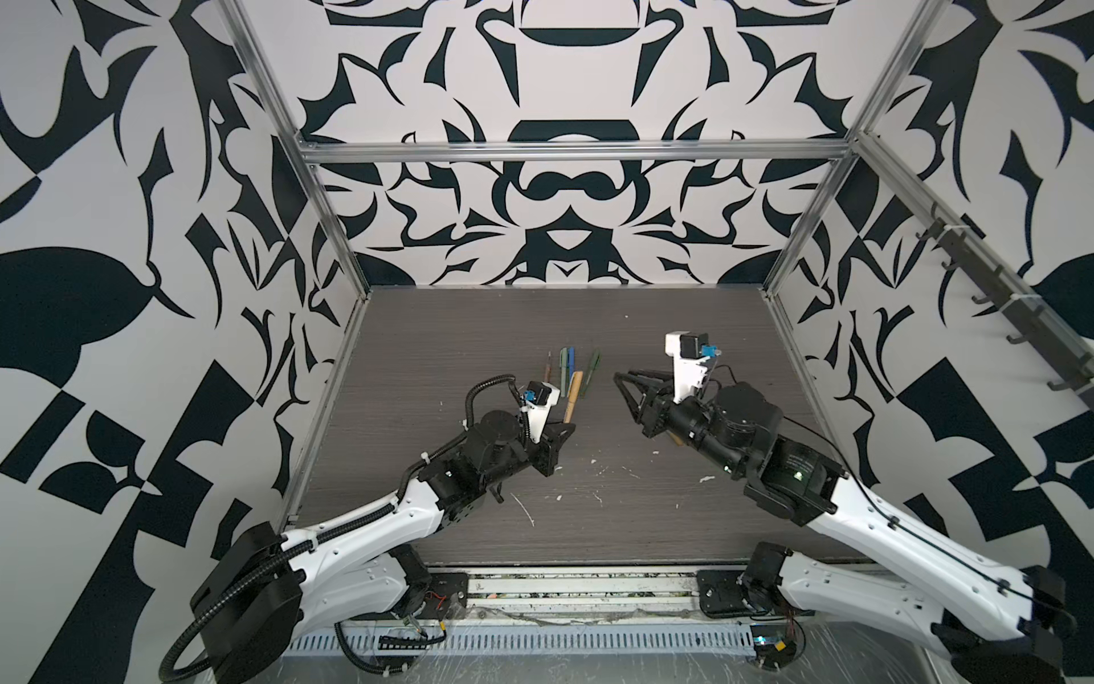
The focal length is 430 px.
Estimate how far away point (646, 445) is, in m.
0.939
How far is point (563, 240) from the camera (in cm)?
118.0
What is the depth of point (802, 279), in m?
1.158
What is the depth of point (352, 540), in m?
0.471
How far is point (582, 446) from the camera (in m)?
0.934
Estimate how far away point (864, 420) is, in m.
0.919
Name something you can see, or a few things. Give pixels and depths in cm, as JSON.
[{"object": "dark green pen", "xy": [593, 365], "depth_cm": 106.5}]
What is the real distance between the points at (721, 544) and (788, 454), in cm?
40.3
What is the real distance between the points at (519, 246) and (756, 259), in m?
0.667
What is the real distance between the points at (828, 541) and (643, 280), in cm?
90.6
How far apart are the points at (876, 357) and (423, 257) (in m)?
1.114
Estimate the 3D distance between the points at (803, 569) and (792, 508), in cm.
22.4
